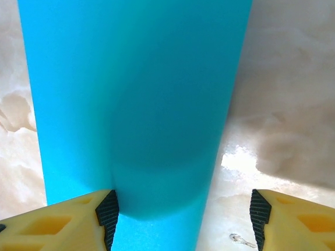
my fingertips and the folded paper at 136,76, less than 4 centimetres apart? Nope
